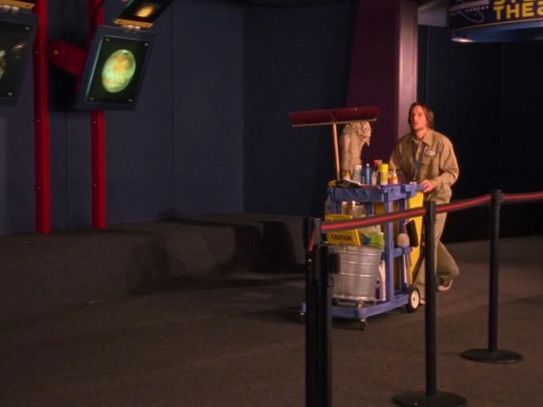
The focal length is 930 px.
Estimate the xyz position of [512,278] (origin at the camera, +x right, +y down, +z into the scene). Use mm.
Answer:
(2028, 635, 7810)

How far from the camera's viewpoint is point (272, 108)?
9.27 metres

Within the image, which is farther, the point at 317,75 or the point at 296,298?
the point at 317,75

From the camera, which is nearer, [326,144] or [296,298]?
[296,298]

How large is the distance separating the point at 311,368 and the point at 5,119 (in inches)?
176

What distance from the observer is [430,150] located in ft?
21.5

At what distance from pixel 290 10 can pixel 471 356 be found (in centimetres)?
491

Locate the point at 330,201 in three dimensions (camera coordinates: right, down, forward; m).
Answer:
(0.40, -0.02, 6.37)

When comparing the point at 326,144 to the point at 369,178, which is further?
the point at 326,144

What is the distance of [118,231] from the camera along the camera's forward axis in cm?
757

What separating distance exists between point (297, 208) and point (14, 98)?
3.53m

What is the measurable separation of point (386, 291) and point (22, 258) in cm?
242

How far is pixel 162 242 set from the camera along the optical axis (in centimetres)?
737

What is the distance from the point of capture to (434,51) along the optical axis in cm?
1018

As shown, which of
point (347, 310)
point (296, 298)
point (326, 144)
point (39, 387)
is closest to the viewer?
point (39, 387)

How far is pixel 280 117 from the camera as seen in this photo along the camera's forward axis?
30.3 feet

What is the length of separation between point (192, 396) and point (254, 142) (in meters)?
5.29

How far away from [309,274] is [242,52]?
6.21 metres

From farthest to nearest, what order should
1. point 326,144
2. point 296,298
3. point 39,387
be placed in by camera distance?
point 326,144
point 296,298
point 39,387

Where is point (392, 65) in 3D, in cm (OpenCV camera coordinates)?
(110, -126, 844)

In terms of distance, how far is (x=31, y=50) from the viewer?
7.12 metres

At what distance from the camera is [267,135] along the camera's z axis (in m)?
9.33

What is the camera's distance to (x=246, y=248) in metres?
8.13
